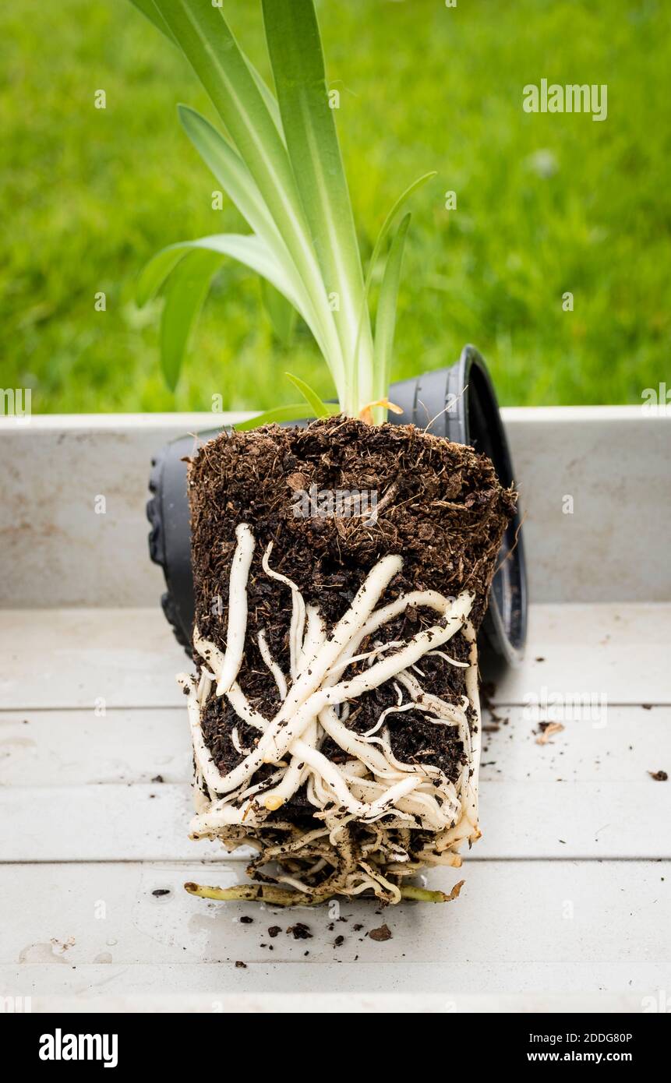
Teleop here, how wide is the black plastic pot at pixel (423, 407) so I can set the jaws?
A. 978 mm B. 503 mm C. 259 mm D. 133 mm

D.

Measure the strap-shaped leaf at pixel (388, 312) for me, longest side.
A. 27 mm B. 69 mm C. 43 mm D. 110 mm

B.

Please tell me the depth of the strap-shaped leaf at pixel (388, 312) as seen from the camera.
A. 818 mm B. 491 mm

B.

